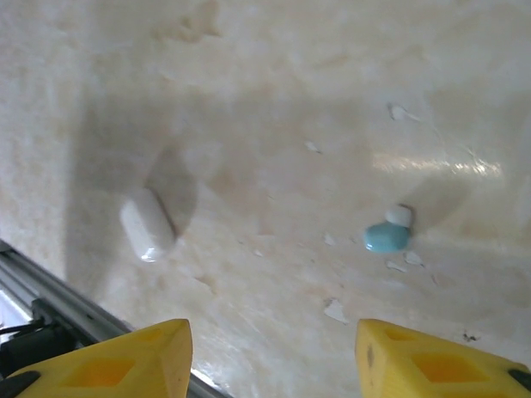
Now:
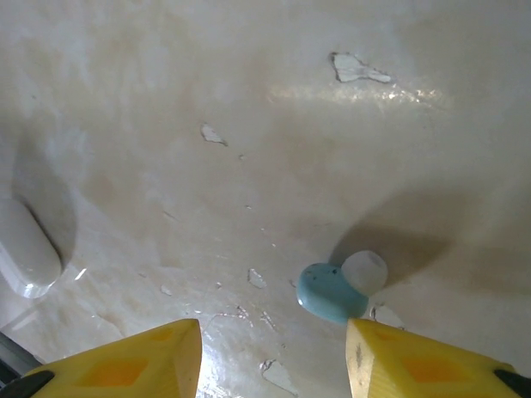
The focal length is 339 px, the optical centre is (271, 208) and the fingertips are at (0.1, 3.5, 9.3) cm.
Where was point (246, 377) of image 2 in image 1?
[310, 314]
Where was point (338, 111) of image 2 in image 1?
[391, 135]
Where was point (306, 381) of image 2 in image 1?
[355, 312]
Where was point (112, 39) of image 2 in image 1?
[253, 90]
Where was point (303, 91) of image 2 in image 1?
[371, 123]
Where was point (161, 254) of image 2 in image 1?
[259, 226]
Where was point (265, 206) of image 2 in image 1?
[341, 190]
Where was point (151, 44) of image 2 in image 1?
[280, 94]
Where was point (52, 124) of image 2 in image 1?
[195, 138]
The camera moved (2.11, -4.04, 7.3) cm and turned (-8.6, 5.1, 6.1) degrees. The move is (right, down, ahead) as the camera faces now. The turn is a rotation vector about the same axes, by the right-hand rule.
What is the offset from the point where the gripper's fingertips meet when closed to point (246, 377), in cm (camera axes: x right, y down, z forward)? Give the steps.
Match in image 1: (310, 314)
Lens distortion: small
Without the rotation = (310, 314) rotated by (8.6, -5.1, -6.1) degrees = (287, 257)
Parallax in y = 257 - 377 = -120 px
Pixels from centre = 257 - 208 = 49 px
Depth = (focal length * move down - pixels from centre * move ahead) / parallax = (339 * (-4.04) - 49 * 7.3) / (-120) = (-1369.56 - 357.7) / (-120) = -1727.26 / (-120) = 14.4 cm
Right of the camera = (x - centre x) * depth / focal length = (246 - 271) * 14.4 / 339 = -1.1 cm
Down from the camera = (y - centre y) * depth / focal length = (377 - 208) * 14.4 / 339 = 7.2 cm
Offset = (right, down, depth) - fingertips = (-1.1, 7.2, 14.4) - (0.1, 3.5, 9.3) = (-1.2, 3.7, 5.1) cm
Between the fingers? no
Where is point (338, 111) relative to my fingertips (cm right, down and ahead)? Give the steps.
Match in image 1: (391, 135)
Lens distortion: small
Without the rotation = (391, 135) rotated by (8.6, -5.1, -6.1) degrees = (352, 71)
Parallax in y = 71 - 111 = -40 px
Pixels from centre = 71 - 208 = -137 px
Depth = (focal length * move down - pixels from centre * move ahead) / parallax = (339 * (-4.04) - (-137) * 7.3) / (-40) = (-1369.56 - (-1000.1)) / (-40) = -369.46 / (-40) = 9.2 cm
Right of the camera = (x - centre x) * depth / focal length = (338 - 271) * 9.2 / 339 = 1.8 cm
Down from the camera = (y - centre y) * depth / focal length = (111 - 208) * 9.2 / 339 = -2.6 cm
Offset = (right, down, depth) - fingertips = (1.8, -2.6, 9.2) - (0.1, 3.5, 9.3) = (1.7, -6.1, -0.1) cm
Between the fingers? no
